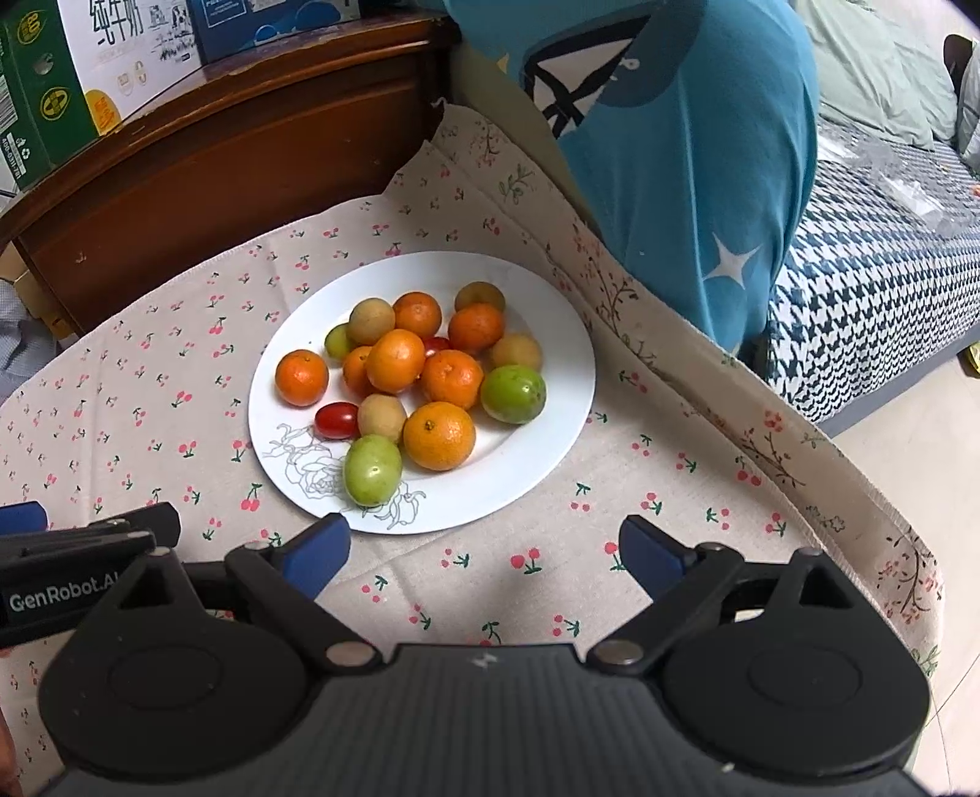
The segment joining the orange at pixel (440,433) and the red cherry tomato at pixel (335,422) has a length of 6.3cm.
To fit around the orange at pixel (440,433), the fingers should spread 3.4cm.
The estimated depth of the red cherry tomato at pixel (335,422) from the camera is 23.2cm.
The z-distance from the camera to the white plate at pixel (508,460) is 21.9cm.
